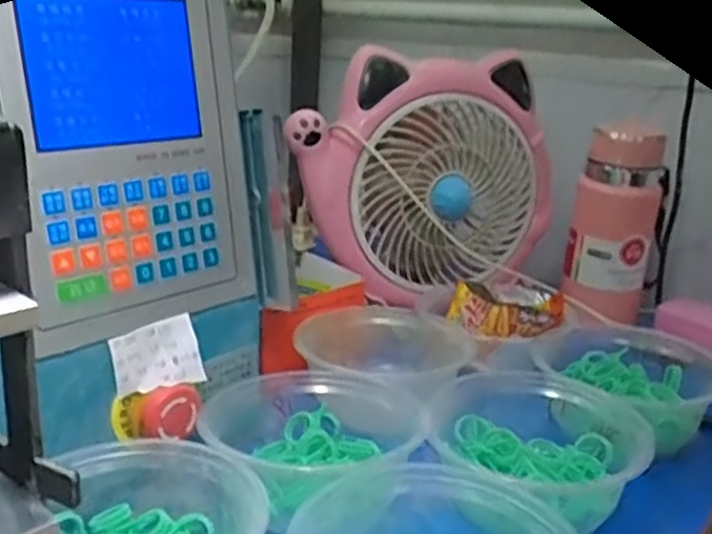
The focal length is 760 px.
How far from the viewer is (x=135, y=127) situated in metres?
0.436

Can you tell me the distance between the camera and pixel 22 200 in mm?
204

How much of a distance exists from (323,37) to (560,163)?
388mm

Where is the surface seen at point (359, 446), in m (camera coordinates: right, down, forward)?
(0.002, 0.117, 0.495)

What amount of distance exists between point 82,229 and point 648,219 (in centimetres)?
51.1

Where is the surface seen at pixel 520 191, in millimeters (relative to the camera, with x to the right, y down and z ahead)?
(156, -72, 725)

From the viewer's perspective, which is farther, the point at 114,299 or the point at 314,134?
the point at 314,134

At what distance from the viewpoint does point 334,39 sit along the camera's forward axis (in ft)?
3.365

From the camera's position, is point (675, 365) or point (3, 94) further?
point (675, 365)

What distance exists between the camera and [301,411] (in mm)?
513

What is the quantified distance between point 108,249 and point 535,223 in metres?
0.439

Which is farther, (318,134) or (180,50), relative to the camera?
(318,134)

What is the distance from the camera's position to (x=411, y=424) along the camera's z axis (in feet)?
1.532

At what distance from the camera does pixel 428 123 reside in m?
0.692

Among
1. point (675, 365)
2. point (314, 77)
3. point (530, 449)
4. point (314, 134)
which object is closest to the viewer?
point (530, 449)

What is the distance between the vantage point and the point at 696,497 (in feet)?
1.681

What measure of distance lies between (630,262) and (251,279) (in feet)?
1.291

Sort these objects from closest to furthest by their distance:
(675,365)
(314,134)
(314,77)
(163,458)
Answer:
(163,458), (675,365), (314,134), (314,77)

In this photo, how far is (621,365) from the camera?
1.906 feet

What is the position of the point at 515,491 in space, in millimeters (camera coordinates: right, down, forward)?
(83, 117, 396)

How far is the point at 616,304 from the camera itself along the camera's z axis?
0.737 metres

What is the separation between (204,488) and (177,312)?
107 mm

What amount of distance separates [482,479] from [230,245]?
212mm
